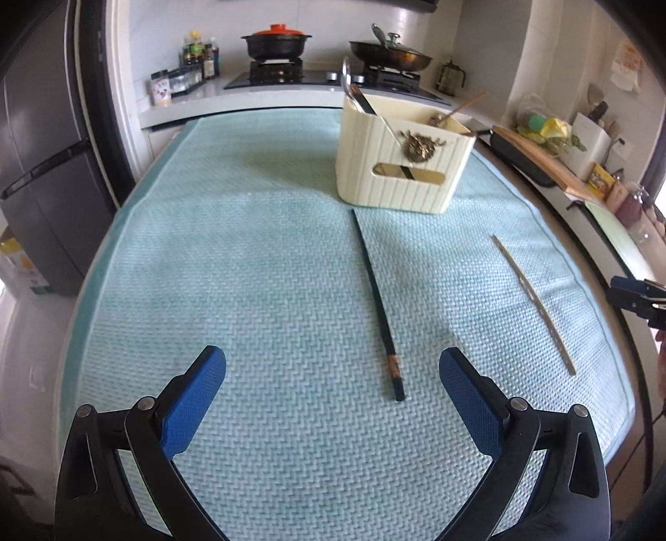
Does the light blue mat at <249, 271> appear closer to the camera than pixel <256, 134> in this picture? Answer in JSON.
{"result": true}

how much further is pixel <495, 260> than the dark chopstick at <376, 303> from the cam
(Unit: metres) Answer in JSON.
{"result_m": 0.056}

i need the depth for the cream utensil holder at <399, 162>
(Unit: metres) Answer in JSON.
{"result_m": 0.274}

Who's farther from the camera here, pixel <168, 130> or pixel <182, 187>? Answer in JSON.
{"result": "pixel <168, 130>"}

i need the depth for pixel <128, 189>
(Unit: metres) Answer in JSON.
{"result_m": 0.583}

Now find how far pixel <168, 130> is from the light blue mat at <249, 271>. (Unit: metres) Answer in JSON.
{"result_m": 0.641}

